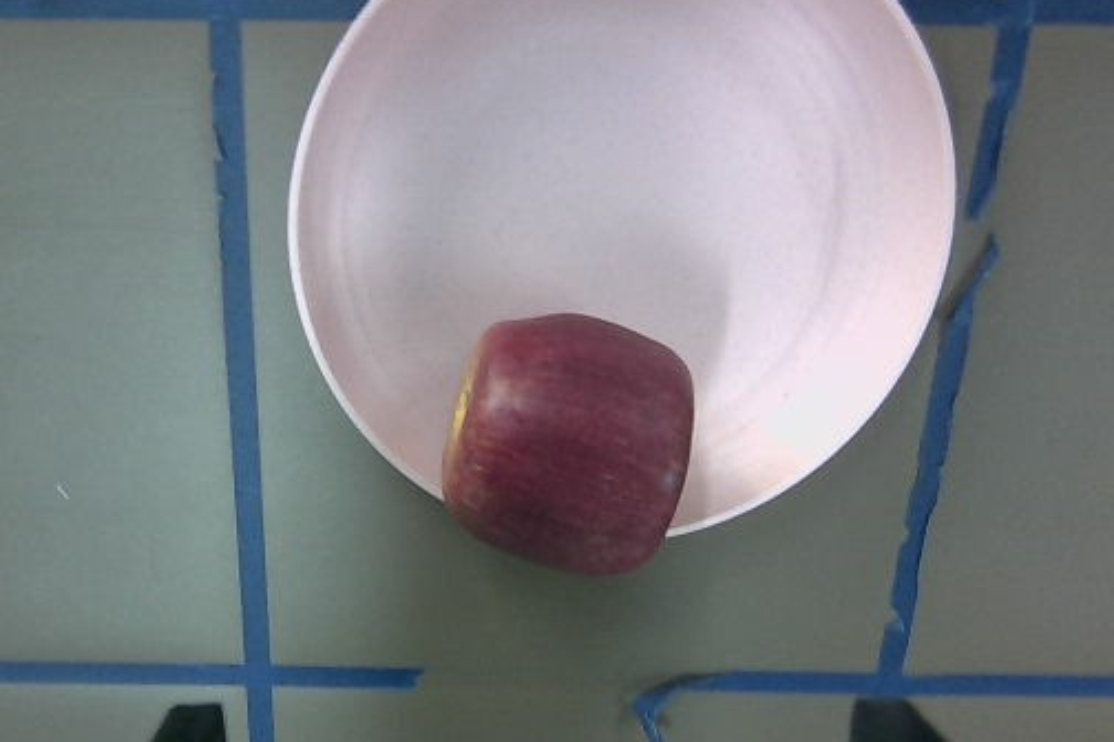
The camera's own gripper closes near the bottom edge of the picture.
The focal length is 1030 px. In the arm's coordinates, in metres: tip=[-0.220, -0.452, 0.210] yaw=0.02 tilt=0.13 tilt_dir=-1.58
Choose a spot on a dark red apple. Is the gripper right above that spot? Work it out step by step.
Dark red apple: at (571, 425)
Where the gripper would land: (514, 463)
Error right in the picture: about 0.015 m
Error up in the picture: about 0.011 m
Picture right, in the arm's axes = (cos(yaw), sin(yaw)) = (cos(0.02), sin(0.02)) = (1.000, 0.020)
Picture up, in the arm's axes = (-sin(yaw), cos(yaw)) = (-0.020, 1.000)
Move = error right * picture right + error up * picture up = 0.015 * (1.000, 0.020) + 0.011 * (-0.020, 1.000) = (0.015, 0.011) m
Goal = tip + move = (-0.220, -0.452) + (0.015, 0.011) = (-0.205, -0.441) m
Length of the move = sqrt(0.015^2 + 0.011^2) = 0.019 m
Lined up (within 0.02 m)? 0.019 < 0.02, so yes
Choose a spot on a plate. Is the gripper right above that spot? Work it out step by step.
Plate: at (690, 149)
Where the gripper would land: (514, 463)
Error right in the picture: about 0.056 m
Error up in the picture: about 0.079 m
Picture right, in the arm's axes = (cos(yaw), sin(yaw)) = (cos(0.02), sin(0.02)) = (1.000, 0.020)
Picture up, in the arm's axes = (-sin(yaw), cos(yaw)) = (-0.020, 1.000)
Move = error right * picture right + error up * picture up = 0.056 * (1.000, 0.020) + 0.079 * (-0.020, 1.000) = (0.054, 0.080) m
Goal = tip + move = (-0.220, -0.452) + (0.054, 0.080) = (-0.166, -0.372) m
Length of the move = sqrt(0.054^2 + 0.080^2) = 0.097 m
Lined up (within 0.02 m)? 0.097 >= 0.02, so no
